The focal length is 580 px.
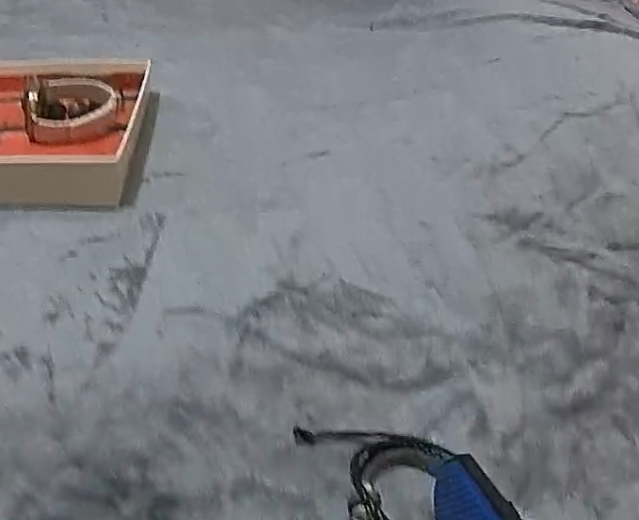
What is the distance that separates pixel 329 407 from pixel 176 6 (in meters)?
0.932

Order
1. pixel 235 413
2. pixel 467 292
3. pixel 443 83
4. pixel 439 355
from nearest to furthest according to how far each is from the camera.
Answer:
pixel 235 413 < pixel 439 355 < pixel 467 292 < pixel 443 83

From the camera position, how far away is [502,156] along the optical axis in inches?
16.31

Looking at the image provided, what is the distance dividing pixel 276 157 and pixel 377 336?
0.197 metres

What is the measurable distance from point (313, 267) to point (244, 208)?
0.242 feet

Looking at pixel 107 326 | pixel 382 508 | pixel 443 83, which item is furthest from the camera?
pixel 443 83

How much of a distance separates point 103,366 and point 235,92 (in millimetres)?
394

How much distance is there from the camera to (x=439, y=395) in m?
0.252

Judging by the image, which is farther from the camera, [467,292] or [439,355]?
[467,292]

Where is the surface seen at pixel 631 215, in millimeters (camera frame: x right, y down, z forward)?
(208, -32, 345)

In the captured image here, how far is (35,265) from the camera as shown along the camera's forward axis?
0.285m

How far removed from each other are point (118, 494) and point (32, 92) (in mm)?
349

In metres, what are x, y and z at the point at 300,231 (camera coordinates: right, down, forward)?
(-0.011, -0.017, 0.337)

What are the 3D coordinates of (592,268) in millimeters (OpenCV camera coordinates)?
(164, 2, 321)

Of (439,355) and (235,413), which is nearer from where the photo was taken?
(235,413)

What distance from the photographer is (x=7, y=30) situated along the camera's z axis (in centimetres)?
75.9

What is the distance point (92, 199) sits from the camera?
340mm

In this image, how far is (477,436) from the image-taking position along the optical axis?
0.777ft

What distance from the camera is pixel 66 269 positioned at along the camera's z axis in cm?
28.6

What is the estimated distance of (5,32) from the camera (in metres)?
0.746

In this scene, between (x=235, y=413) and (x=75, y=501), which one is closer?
(x=75, y=501)

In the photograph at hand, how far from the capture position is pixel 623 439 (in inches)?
9.52

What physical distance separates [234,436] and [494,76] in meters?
0.439
